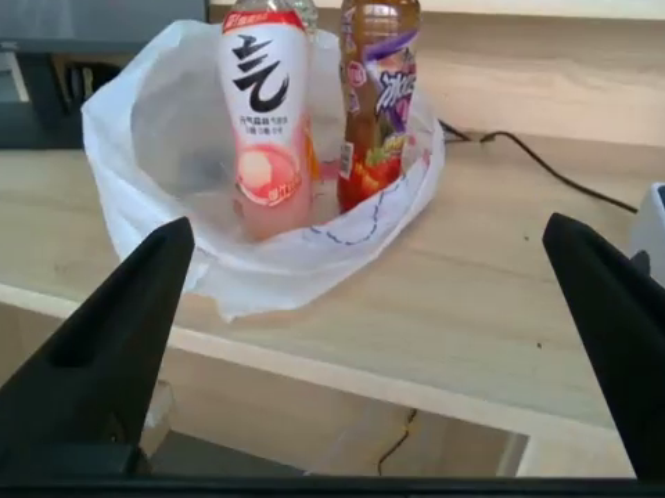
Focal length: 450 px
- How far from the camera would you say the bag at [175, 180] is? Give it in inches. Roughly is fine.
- 17 in
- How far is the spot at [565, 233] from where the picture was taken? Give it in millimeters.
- 114 mm
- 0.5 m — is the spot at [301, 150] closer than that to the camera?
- yep
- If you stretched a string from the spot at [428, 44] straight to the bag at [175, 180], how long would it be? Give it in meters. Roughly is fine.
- 0.37 m
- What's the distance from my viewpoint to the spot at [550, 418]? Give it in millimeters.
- 224 mm
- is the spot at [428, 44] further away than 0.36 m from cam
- yep
